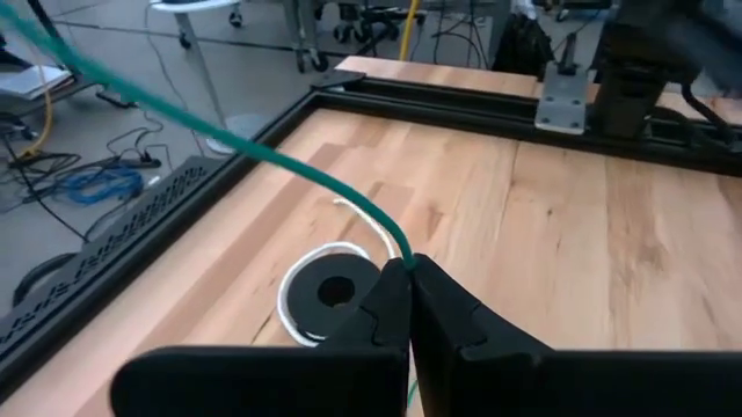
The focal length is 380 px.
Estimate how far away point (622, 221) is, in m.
0.333
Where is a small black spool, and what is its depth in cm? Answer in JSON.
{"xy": [331, 285], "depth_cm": 26.3}
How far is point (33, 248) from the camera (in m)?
1.408
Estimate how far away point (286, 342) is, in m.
0.266
